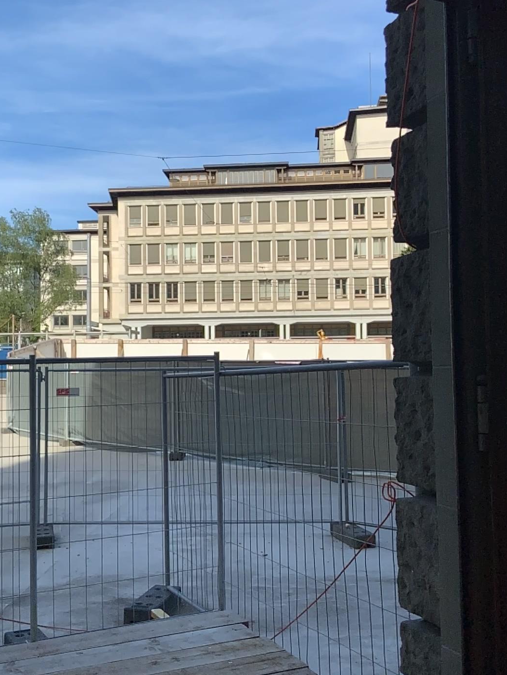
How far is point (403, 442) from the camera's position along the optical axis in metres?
3.28

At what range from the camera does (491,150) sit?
7.84 feet

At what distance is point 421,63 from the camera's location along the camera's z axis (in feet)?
9.60

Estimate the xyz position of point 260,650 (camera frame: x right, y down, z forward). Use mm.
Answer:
(41, 1812, 4544)

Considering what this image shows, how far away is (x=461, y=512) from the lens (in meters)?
2.44

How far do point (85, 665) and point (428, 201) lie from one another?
319 centimetres

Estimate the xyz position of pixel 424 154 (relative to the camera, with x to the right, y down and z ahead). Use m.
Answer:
(0.63, -0.68, 2.89)

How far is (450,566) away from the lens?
249 cm

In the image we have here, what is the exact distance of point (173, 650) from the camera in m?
4.60

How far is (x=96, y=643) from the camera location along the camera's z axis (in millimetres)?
4834

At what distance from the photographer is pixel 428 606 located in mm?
3097

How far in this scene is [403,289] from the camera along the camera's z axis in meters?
3.24

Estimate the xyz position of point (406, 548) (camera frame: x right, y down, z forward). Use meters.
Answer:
(0.63, 0.87, 3.24)
